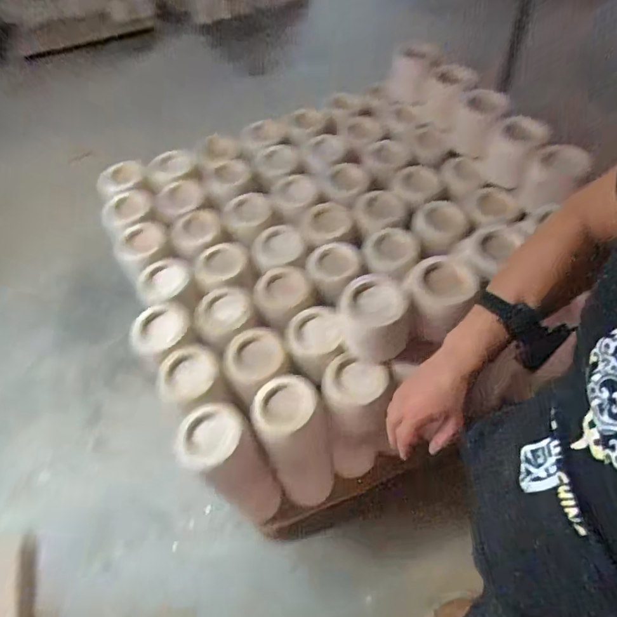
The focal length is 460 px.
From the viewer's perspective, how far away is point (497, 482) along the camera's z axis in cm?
58.2

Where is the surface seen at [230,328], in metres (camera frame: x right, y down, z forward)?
(-0.167, 0.043, 0.980)

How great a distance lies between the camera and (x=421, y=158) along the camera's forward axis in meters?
1.182

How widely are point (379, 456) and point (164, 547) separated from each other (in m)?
0.630

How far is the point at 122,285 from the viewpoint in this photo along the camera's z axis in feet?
4.741

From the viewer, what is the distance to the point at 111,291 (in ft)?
4.791

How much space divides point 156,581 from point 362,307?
0.934m

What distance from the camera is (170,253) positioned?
1.121m

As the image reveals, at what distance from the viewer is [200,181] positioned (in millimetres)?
1138

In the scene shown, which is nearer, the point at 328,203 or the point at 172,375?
the point at 172,375

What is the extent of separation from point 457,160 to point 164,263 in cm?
72.0

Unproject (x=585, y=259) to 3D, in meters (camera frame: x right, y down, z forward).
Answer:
(0.298, -0.053, 0.495)

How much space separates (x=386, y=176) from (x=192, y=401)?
2.468 ft

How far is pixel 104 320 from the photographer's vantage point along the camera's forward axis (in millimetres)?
1503

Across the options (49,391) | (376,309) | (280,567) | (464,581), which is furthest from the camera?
(49,391)

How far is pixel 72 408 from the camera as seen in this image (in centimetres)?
149.0

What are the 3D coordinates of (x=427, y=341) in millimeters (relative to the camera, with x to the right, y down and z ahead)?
(223, 61, 865)

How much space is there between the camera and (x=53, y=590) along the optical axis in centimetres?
112.9

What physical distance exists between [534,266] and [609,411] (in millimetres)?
254

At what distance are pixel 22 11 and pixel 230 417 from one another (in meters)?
2.016

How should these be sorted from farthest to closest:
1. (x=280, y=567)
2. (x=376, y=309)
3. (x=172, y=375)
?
1. (x=280, y=567)
2. (x=172, y=375)
3. (x=376, y=309)

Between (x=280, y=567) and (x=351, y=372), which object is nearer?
(x=351, y=372)

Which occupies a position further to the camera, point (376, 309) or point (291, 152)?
point (291, 152)
